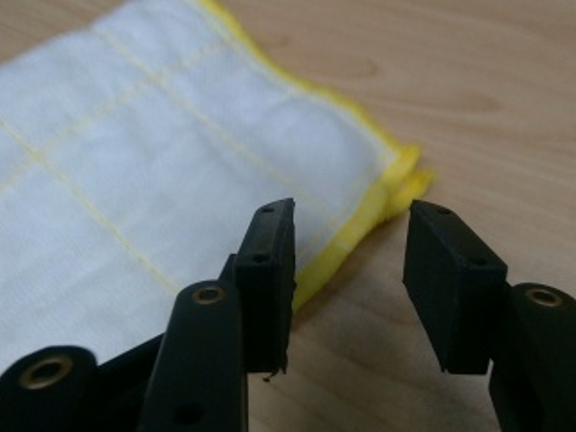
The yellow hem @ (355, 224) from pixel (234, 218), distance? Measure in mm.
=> 40
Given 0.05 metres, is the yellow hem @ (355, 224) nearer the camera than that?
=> No.
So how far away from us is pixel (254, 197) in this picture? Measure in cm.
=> 12.4
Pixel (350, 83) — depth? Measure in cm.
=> 15.9
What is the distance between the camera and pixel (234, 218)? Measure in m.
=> 0.129
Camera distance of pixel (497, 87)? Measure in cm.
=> 15.3
